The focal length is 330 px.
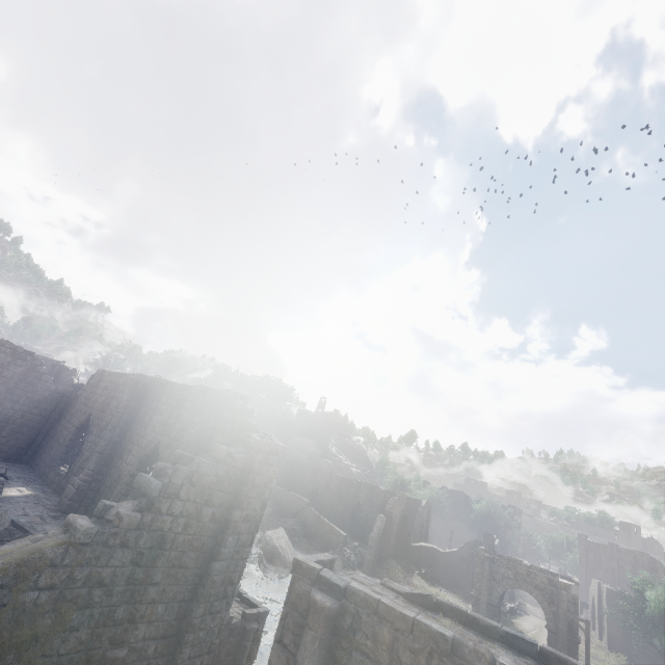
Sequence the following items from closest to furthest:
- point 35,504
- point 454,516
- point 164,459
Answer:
point 164,459, point 35,504, point 454,516

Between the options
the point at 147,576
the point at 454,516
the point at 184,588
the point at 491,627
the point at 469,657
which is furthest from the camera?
the point at 454,516

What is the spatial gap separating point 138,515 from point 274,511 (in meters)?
39.1

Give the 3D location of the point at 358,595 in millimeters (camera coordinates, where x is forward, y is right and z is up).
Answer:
(6711, 535, -5316)

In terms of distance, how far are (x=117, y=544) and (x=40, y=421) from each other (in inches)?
780

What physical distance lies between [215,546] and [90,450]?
1202 cm

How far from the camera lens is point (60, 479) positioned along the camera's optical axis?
1805cm

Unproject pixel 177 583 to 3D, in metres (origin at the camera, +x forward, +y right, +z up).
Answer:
(9.30, -4.35, -7.02)

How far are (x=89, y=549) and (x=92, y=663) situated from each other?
106 inches

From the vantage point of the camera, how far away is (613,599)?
3622cm

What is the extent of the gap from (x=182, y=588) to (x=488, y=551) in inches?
1222

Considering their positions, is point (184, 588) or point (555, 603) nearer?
point (184, 588)

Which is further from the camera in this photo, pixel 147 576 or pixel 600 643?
pixel 600 643

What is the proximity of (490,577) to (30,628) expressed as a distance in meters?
34.4

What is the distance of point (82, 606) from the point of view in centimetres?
758

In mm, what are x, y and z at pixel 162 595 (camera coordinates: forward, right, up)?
(9000, -4598, -7130)

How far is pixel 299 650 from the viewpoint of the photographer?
6590 mm

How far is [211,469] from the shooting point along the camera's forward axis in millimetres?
10086

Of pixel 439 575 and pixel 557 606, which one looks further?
pixel 439 575

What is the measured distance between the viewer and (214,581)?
32.5ft

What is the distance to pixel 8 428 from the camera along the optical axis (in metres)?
20.9

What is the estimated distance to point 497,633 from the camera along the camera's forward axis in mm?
7172

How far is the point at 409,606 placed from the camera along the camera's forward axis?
7629 millimetres
